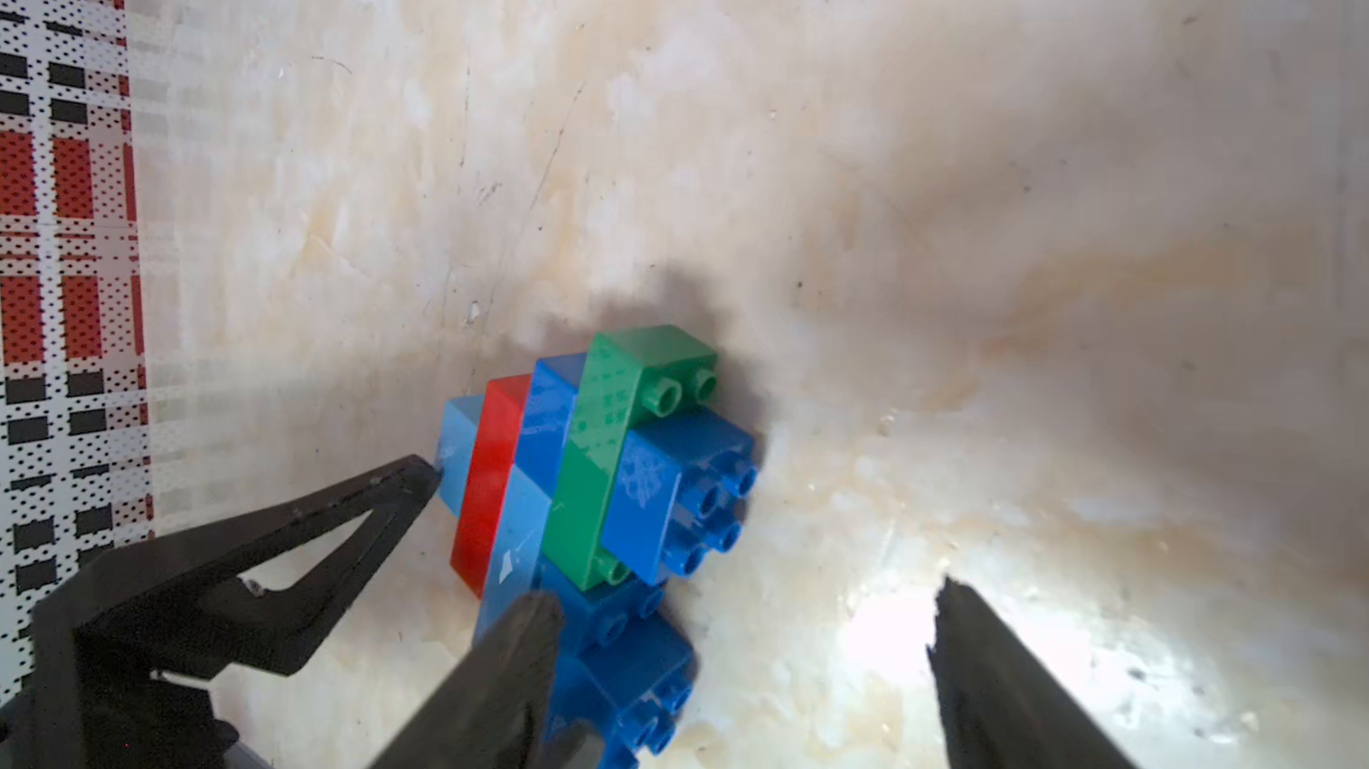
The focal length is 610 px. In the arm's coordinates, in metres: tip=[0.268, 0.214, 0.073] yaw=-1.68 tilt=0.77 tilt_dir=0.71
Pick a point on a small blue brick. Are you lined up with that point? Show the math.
Small blue brick: at (559, 372)
Where the gripper would land if it went straight down: (894, 525)
Error right in the image ~ -0.087 m
Error up in the image ~ 0.033 m
Image right, in the arm's axes = (cos(yaw), sin(yaw)) = (cos(-1.68), sin(-1.68)) = (-0.109, -0.994)
Image up, in the arm's axes = (-sin(yaw), cos(yaw)) = (0.994, -0.109)
Move = error right * image right + error up * image up = -0.087 * (-0.109, -0.994) + 0.033 * (0.994, -0.109) = (0.042, 0.083) m
Goal = tip + move = (0.268, 0.214) + (0.042, 0.083) = (0.310, 0.297) m
Length of the move = sqrt(0.042**2 + 0.083**2) = 0.093 m
Lined up (within 0.02 m)? 0.093 >= 0.02, so no
